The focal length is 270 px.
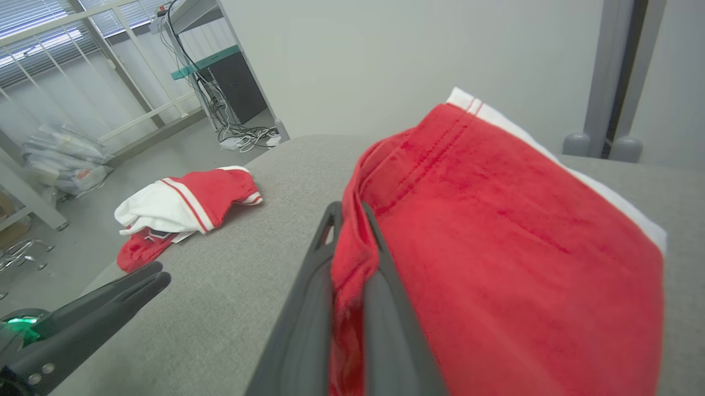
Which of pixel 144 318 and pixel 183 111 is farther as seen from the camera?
pixel 183 111

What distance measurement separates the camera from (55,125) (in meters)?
2.114

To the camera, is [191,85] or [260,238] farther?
[191,85]

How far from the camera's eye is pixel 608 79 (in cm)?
39.3

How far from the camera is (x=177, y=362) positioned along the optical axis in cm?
20.7

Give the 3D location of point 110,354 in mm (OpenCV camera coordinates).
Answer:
(-227, 152, 241)

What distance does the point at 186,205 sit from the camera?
1.110ft

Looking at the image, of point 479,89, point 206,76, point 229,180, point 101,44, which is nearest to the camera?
point 229,180

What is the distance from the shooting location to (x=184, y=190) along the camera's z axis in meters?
0.353

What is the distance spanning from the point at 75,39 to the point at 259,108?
1559 millimetres

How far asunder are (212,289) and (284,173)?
20.5 centimetres

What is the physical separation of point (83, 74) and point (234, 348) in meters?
3.061

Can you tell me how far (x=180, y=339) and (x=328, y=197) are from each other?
193 millimetres

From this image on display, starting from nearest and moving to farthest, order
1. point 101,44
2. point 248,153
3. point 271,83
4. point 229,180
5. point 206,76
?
point 229,180
point 271,83
point 248,153
point 206,76
point 101,44

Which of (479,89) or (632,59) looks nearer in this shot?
(632,59)

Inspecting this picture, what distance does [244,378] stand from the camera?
0.584ft

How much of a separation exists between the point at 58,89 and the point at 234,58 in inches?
62.30

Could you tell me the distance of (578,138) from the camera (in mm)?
457

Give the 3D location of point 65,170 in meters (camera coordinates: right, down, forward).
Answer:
(-2.221, -0.185, 2.002)

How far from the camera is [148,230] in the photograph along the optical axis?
0.348 m

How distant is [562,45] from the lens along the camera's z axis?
1.326 ft

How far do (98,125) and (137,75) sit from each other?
0.558 meters

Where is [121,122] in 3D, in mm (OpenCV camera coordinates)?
(-2089, -652, 2395)
